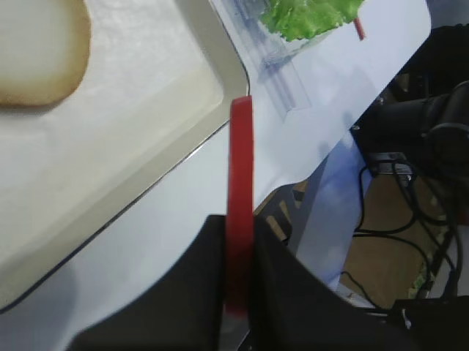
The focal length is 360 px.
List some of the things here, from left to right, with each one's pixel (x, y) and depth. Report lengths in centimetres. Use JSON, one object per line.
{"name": "round bread", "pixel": [45, 44], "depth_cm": 21.9}
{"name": "beige tray", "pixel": [163, 77], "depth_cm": 28.7}
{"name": "clear plastic container", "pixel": [271, 55], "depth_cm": 36.5}
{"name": "green lettuce", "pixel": [293, 20], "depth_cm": 34.5}

